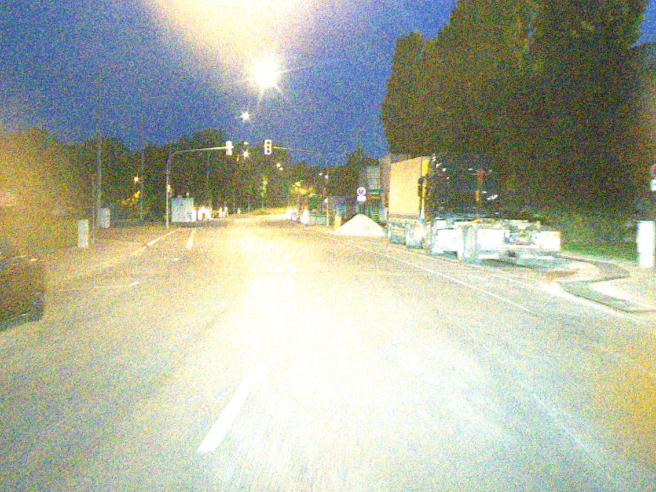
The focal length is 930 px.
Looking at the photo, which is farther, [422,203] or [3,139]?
[3,139]

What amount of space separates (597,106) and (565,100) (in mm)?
1354

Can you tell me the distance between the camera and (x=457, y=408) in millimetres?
7393

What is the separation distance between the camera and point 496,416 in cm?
711

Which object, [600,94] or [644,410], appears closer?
[644,410]

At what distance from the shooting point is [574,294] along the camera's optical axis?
18.8 m

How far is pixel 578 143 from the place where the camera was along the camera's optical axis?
37017mm

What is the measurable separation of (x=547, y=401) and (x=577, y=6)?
3379cm

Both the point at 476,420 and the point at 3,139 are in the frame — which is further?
the point at 3,139

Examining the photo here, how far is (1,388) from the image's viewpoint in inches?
370

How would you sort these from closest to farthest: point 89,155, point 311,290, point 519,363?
point 519,363 < point 311,290 < point 89,155

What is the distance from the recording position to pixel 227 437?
665cm

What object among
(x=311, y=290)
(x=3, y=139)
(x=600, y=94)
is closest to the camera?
(x=311, y=290)

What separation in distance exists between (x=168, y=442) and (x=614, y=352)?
5.93 meters

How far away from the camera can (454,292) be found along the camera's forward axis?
63.2ft

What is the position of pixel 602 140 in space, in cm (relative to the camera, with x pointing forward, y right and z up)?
(3789, 1139, 414)

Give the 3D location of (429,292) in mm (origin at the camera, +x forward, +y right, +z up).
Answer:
(19274, 2102, -905)

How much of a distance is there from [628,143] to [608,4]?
6053 millimetres

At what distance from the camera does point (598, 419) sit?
703cm

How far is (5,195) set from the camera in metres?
63.6

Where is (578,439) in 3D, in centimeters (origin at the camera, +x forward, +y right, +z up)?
(642, 174, -128)

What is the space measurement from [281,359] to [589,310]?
7479 millimetres

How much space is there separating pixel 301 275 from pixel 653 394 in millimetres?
16722
